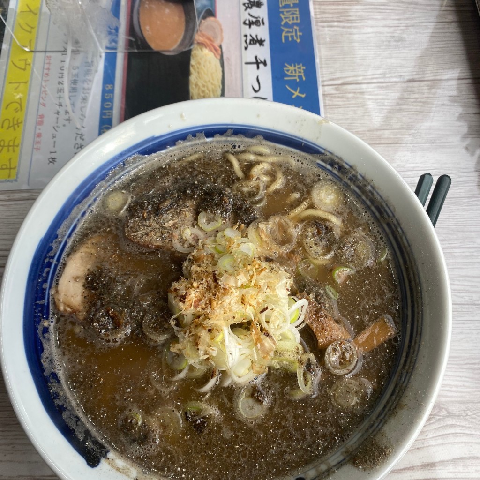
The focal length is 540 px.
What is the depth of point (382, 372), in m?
0.260
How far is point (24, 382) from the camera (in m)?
0.241
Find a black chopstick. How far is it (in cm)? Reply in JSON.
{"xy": [438, 198], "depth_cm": 27.0}
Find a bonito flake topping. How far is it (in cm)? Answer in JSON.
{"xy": [235, 309], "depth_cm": 24.5}
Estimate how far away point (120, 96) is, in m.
0.338
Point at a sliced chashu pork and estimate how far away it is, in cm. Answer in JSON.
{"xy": [76, 277], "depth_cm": 26.8}
